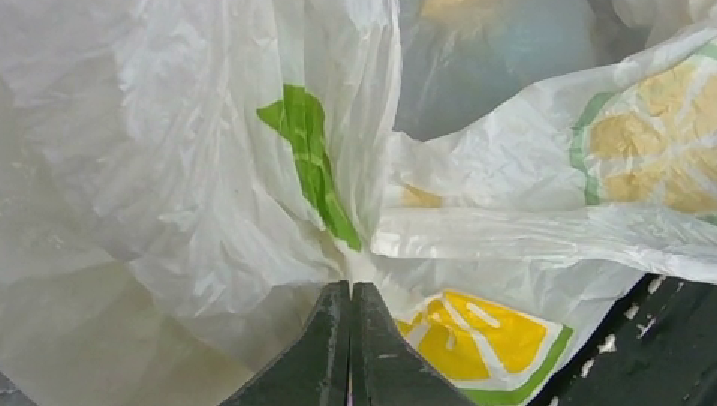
> Need depth of the surface at (385, 258) from the camera.
1: 7.8 cm 2: 16.2 cm
2: 16.2 cm
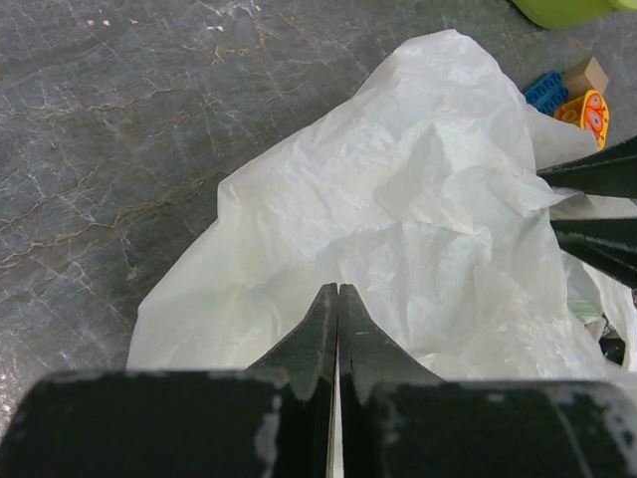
> Need depth of the surface at (571, 179) from the camera.
1: 23.5 cm 2: 35.0 cm 3: 15.8 cm
1: 23.5 cm
